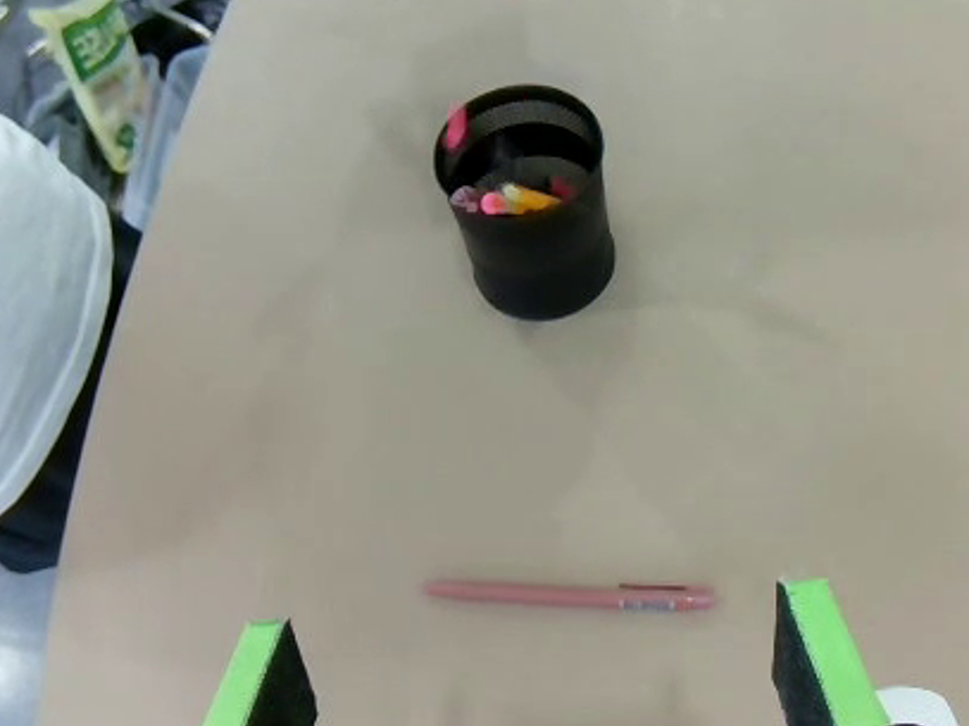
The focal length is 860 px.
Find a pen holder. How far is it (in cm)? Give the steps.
Position in the image: (541, 265)
Opposite edges: (512, 86), (535, 318)
Size in the image = √((535 - 512)² + (318 - 86)²) = 233 px
Actual size ≈ 12.5 cm
Depth = focal length × actual size / size in the image = 860 × 12.5 / 233 = 46.1 cm
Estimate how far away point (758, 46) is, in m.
0.539
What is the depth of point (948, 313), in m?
0.444
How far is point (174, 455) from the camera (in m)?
0.479
